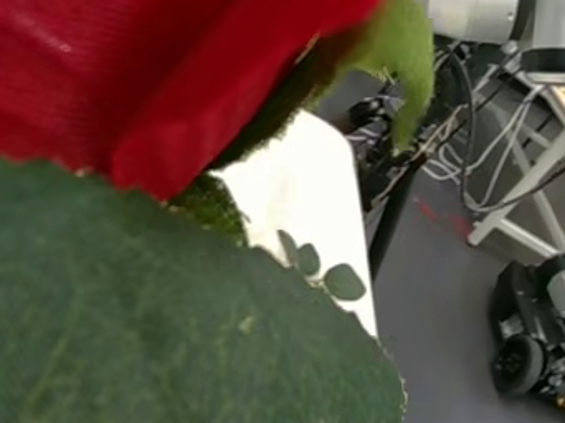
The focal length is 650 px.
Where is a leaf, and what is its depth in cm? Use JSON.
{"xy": [339, 280], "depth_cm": 73.7}
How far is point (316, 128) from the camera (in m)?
1.029
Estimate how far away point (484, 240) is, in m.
2.993
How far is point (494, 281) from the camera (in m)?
2.742
